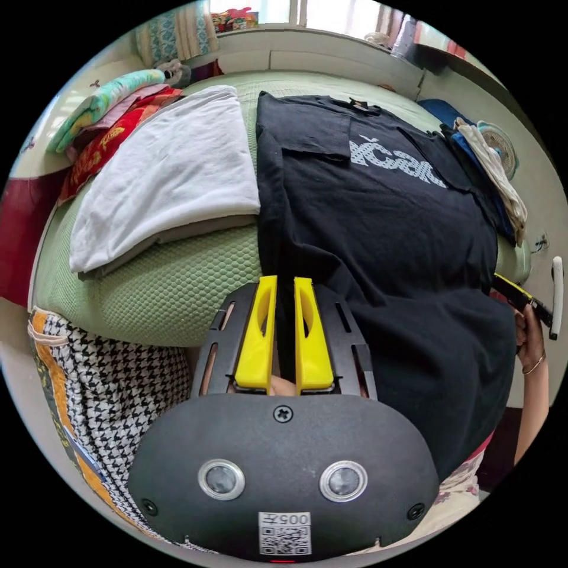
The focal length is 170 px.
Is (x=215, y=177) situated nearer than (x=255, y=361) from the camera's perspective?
No

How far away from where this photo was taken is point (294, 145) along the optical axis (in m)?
0.177

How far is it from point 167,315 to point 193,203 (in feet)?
0.404

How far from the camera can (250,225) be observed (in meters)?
0.163

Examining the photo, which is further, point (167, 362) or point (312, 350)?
point (167, 362)

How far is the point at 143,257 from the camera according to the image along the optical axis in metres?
0.151

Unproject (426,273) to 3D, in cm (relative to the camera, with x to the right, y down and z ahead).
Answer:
(16.7, -1.7, 15.7)

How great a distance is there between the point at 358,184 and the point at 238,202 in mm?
145

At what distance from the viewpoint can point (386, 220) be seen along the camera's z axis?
163mm

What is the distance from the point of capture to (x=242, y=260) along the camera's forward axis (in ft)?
0.520

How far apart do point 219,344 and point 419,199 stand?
28.3 centimetres

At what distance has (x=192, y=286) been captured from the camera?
0.502 feet

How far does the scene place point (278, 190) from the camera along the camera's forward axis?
0.153m

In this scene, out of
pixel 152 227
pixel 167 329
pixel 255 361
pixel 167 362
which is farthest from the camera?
pixel 167 362

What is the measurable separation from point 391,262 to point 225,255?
0.175 m

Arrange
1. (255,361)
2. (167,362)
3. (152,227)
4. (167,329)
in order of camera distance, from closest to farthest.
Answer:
1. (255,361)
2. (152,227)
3. (167,329)
4. (167,362)

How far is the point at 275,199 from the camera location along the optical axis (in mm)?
153

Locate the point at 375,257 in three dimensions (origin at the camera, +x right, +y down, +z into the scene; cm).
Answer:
(9.3, -3.2, 15.8)

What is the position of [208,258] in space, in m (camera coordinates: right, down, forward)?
(-0.079, -0.029, 0.156)

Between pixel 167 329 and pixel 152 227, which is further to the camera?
pixel 167 329

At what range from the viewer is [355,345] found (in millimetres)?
76

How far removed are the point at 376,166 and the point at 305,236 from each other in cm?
17.0

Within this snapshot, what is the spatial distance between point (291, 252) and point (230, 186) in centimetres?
9.7
